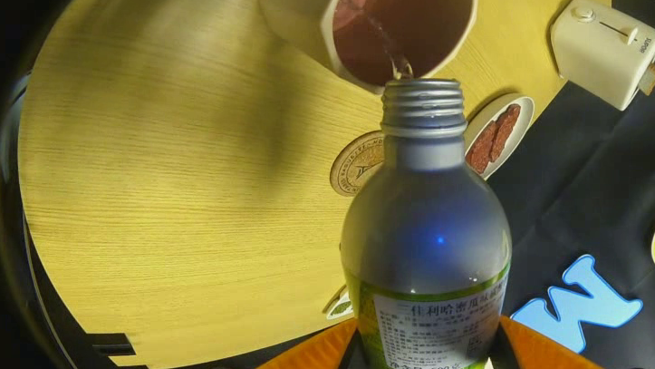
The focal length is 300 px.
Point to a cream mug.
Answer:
[390, 14]

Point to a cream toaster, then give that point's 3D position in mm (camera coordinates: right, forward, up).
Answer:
(604, 49), at (374, 249, 253)

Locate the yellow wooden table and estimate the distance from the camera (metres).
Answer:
(191, 208), 0.268 metres

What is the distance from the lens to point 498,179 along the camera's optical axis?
0.680 m

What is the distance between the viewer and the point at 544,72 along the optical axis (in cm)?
40.0

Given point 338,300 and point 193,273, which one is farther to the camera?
point 338,300

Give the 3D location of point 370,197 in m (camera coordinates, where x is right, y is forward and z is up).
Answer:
(0.014, 0.092, -0.005)

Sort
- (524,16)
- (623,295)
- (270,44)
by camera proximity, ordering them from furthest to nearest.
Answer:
1. (623,295)
2. (524,16)
3. (270,44)

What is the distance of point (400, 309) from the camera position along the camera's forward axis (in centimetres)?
8.4

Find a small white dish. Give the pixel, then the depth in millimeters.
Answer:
[500,134], 465 millimeters

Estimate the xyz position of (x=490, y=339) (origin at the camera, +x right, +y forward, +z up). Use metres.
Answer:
(0.061, 0.093, -0.074)

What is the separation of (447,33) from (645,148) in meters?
0.701

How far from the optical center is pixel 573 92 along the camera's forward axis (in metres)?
0.533

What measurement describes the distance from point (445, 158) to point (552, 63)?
1.772 ft

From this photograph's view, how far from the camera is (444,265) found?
0.249 ft

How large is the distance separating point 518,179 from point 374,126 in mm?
541

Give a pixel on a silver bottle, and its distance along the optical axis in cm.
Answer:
(426, 247), 7.7 cm

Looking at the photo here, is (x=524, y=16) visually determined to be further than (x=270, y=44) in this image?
Yes

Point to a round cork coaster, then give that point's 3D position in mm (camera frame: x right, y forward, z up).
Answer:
[355, 164], at (31, 337, 26)

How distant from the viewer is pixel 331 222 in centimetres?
37.8

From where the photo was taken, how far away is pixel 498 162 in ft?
1.800

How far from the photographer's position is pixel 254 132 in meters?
0.257

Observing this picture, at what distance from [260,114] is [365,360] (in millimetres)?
221
